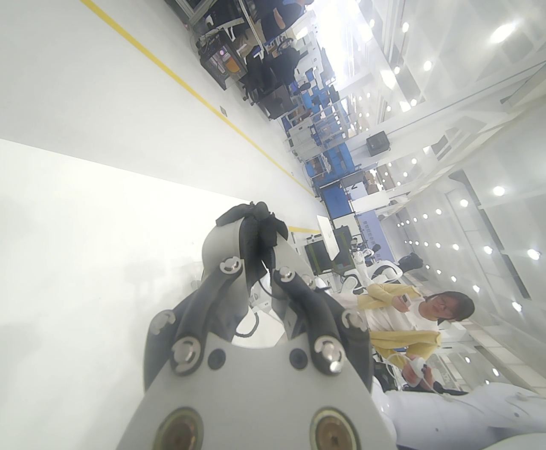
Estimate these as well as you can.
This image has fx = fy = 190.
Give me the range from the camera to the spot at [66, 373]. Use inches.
10.3 in.
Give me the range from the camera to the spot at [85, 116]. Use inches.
42.4 in.
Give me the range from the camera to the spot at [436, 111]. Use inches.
205.6 in.
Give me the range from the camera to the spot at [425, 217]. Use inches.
290.6 in.
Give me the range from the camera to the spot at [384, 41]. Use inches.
219.4 in.
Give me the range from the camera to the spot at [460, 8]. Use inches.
165.7 in.
